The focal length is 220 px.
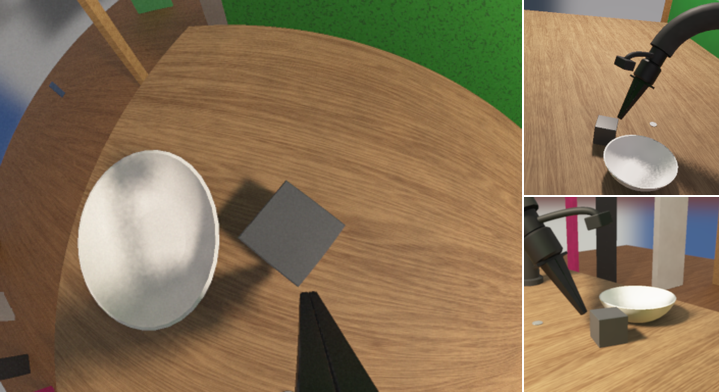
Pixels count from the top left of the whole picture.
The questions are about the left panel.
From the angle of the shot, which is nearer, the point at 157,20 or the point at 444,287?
the point at 444,287

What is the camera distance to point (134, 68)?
112.3 cm

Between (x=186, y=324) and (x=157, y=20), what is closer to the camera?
(x=186, y=324)

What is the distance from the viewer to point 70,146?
53.58 inches

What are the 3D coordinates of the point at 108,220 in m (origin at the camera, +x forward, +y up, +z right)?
(0.215, -0.030, -0.181)

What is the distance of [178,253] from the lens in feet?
0.701

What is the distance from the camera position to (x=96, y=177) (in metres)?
0.261

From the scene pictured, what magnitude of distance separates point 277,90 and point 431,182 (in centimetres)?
22.8

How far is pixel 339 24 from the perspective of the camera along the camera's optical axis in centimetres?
39.1

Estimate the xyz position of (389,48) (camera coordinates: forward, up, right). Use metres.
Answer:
(0.392, 0.367, 0.319)

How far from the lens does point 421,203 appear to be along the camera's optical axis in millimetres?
202

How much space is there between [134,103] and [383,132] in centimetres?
36.5

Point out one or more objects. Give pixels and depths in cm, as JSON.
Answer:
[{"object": "cube", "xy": [291, 233], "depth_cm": 15.5}, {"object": "bowl", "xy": [149, 240], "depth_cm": 22.1}]

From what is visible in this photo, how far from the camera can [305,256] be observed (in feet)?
0.490

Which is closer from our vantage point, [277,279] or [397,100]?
[277,279]

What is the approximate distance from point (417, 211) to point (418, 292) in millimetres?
90

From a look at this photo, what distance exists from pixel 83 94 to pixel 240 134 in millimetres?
2444

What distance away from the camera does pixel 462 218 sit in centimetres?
18.9
